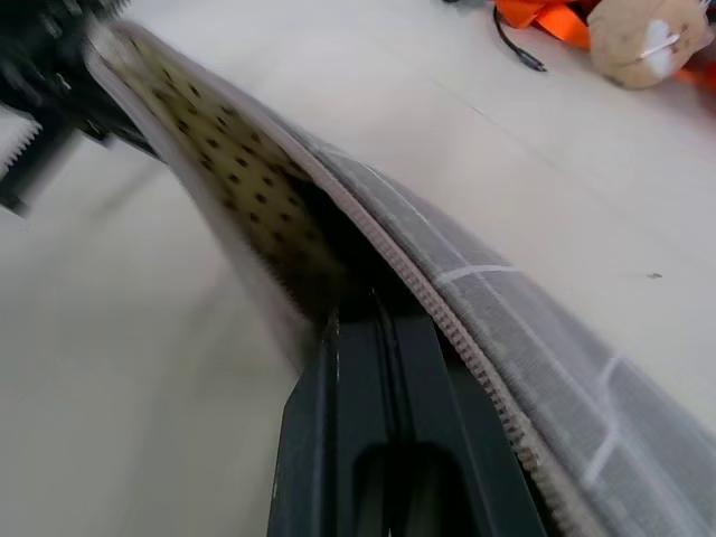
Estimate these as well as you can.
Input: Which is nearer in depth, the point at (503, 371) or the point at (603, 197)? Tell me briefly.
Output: The point at (503, 371).
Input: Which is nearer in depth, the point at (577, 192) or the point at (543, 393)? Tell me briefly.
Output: The point at (543, 393).
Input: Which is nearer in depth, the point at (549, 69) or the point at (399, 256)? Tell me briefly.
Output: The point at (399, 256).
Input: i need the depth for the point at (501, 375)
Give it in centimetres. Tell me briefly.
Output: Around 6.5 cm.
